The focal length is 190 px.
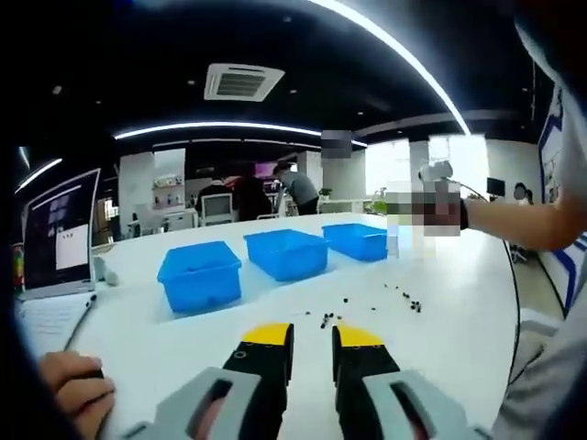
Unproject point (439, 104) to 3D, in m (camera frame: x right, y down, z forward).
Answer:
(2.397, -2.407, 2.213)

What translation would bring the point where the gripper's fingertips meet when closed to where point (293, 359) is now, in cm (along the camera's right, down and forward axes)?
(-0.9, 5.9, 2.4)

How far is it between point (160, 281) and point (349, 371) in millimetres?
237

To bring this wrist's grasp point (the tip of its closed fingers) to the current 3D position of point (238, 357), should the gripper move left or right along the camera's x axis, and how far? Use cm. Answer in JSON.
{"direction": "left", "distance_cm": 2.8}

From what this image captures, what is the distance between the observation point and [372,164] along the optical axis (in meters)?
4.604

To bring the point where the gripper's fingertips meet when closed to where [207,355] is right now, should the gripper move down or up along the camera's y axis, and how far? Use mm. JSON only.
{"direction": "down", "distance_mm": 62}

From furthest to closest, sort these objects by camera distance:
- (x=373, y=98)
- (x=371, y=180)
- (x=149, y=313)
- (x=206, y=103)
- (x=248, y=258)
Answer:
(x=371, y=180)
(x=373, y=98)
(x=206, y=103)
(x=248, y=258)
(x=149, y=313)

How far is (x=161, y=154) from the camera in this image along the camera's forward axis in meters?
2.862

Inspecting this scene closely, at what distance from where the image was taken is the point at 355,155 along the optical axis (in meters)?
4.810

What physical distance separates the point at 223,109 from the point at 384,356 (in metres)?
3.701

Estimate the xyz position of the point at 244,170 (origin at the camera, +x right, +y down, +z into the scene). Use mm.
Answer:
(-1604, -1719, 4596)

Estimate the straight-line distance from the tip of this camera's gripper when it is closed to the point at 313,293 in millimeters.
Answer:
151

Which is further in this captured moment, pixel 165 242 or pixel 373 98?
pixel 373 98

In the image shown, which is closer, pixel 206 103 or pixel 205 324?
pixel 205 324

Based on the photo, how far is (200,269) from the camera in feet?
1.158

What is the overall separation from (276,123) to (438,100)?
328.8cm

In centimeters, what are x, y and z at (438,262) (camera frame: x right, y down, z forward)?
(29.6, 5.6, 35.7)

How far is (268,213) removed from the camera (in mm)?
2494

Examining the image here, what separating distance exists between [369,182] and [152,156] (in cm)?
516.5

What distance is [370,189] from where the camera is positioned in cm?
469.3

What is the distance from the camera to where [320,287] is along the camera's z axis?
290mm

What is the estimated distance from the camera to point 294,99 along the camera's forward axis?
261.7cm

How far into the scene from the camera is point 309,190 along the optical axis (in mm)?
2474

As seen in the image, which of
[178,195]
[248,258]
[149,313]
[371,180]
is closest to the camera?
[149,313]

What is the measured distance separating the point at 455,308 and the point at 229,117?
402.4 cm

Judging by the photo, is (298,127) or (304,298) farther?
(298,127)

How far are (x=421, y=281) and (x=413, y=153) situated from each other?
5.051 meters
